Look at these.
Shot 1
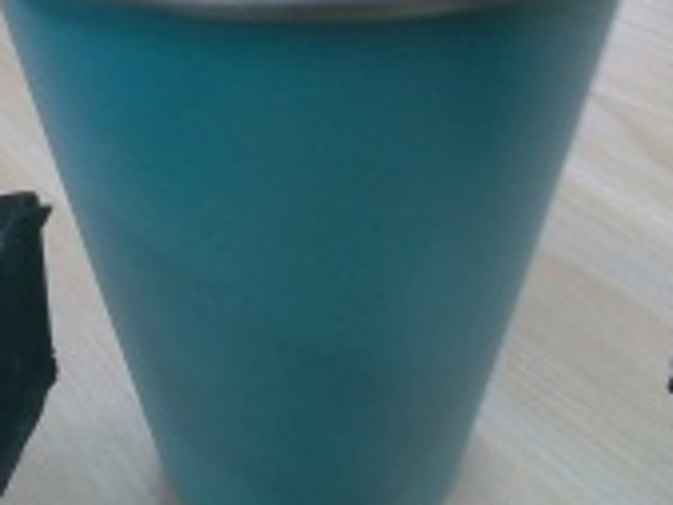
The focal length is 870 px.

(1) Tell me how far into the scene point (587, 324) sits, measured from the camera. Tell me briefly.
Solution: Point (587, 324) appears at a camera distance of 20.2 cm.
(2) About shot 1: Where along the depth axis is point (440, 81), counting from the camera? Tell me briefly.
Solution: Point (440, 81) is at a depth of 8.5 cm.
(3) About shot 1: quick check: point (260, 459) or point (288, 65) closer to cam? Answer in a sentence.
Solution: Of point (260, 459) and point (288, 65), the shallower in depth is point (288, 65).
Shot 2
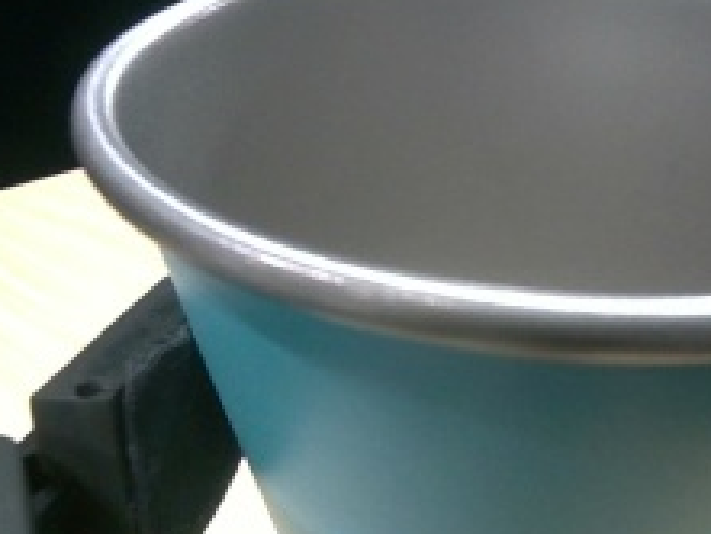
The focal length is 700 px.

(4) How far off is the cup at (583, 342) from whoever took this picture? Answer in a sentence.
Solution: The distance from the camera to the cup at (583, 342) is 3.9 cm.
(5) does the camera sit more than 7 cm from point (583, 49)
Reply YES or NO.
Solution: YES
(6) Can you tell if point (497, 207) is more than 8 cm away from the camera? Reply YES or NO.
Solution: YES
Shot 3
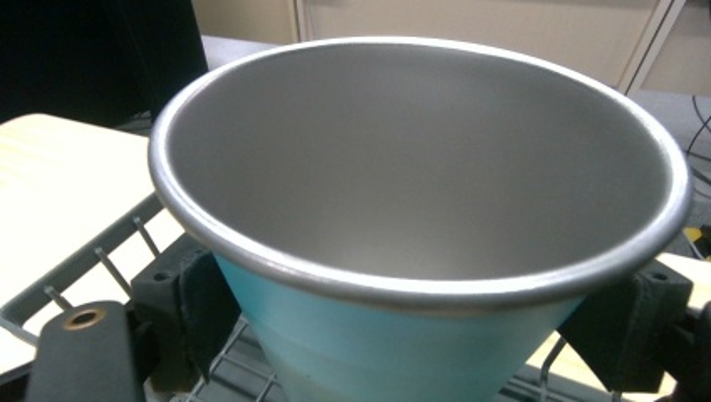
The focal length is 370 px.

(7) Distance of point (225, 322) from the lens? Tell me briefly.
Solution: Looking through the camera, point (225, 322) is about 8.2 cm away.
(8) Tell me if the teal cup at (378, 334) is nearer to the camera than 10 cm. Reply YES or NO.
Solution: YES
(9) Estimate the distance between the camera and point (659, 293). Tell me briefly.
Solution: Measured from the camera, point (659, 293) is 6.4 cm away.
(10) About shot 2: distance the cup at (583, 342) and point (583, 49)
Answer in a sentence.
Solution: A straight line from the cup at (583, 342) to point (583, 49) would be 8.2 cm long.
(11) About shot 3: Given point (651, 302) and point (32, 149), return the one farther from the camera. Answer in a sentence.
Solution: Of point (651, 302) and point (32, 149), the more distant from the viewpoint is point (32, 149).
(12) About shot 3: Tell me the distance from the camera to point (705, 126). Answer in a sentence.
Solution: From where the picture was taken, point (705, 126) is about 164.8 cm away.
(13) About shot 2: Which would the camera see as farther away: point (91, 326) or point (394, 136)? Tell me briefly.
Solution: For point (91, 326) versus point (394, 136), the deeper object is point (91, 326).
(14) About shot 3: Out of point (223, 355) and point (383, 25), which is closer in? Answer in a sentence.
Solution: Comparing point (223, 355) with point (383, 25), the nearer to the camera is point (223, 355).
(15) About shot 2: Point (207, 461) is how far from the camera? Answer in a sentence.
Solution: From where the picture was taken, point (207, 461) is about 8.5 cm away.
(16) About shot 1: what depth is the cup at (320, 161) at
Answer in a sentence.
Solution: The distance from the camera to the cup at (320, 161) is 9.0 cm.
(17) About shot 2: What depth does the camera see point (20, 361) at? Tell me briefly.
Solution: Along the camera's viewing axis, point (20, 361) is 36.8 cm out.
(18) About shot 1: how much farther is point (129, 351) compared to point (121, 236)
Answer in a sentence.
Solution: The offset in depth of point (129, 351) relative to point (121, 236) is 3.0 cm.
